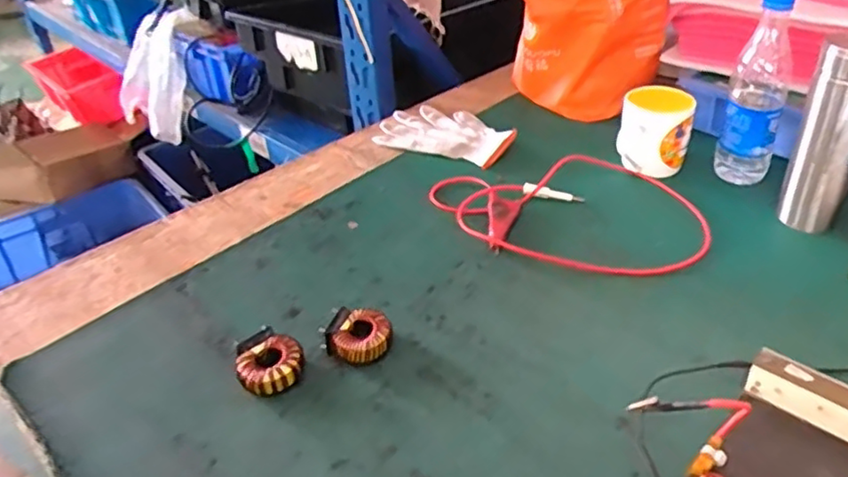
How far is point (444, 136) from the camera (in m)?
0.862
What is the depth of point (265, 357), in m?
0.506
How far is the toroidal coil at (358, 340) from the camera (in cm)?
54.5
